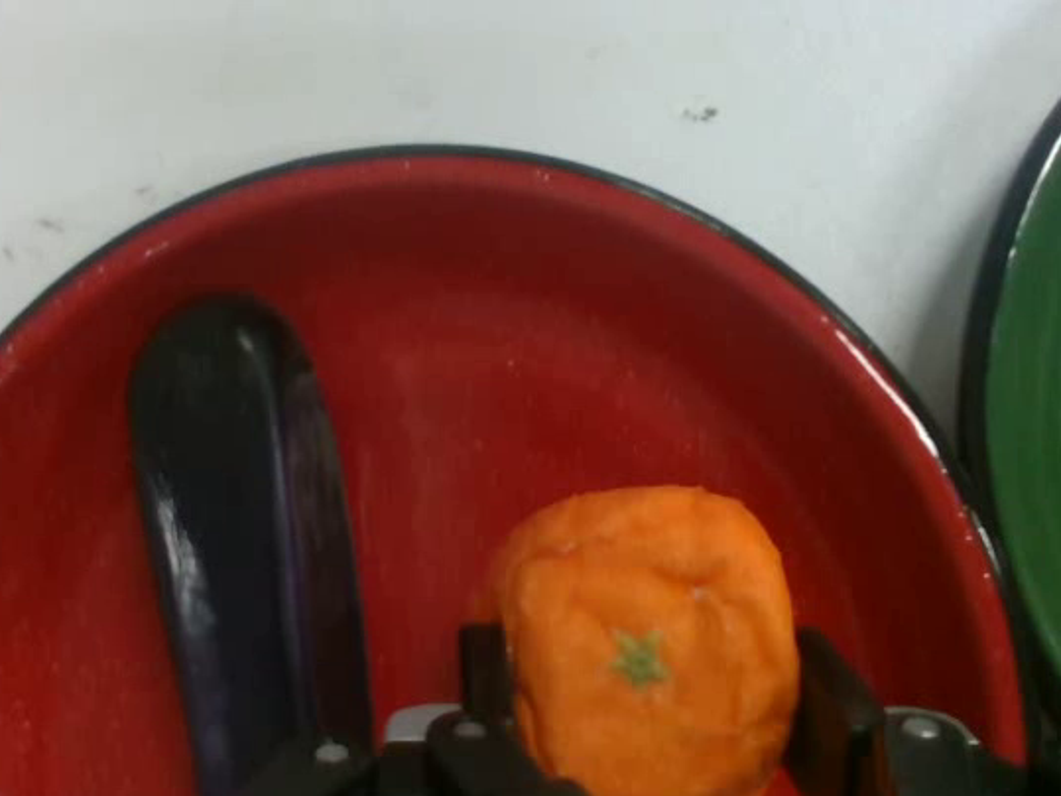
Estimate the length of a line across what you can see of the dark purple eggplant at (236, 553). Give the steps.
Actual size ~ 4.1 cm
Edge pixels: (156, 570), (351, 531)
Apparent size = sqrt((351 - 156)**2 + (570 - 531)**2) = 199 px
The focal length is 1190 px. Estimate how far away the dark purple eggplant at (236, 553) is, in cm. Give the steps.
Distance from the camera = focal length * actual size / apparent size = 1190 * 4.1 / 199 = 24.5 cm
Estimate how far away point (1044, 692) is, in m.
0.224
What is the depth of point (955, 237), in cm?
26.0
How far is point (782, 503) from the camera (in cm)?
25.2
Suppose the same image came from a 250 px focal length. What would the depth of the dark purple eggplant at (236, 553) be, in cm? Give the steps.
Distance from the camera = focal length * actual size / apparent size = 250 * 4.1 / 199 = 5.2 cm
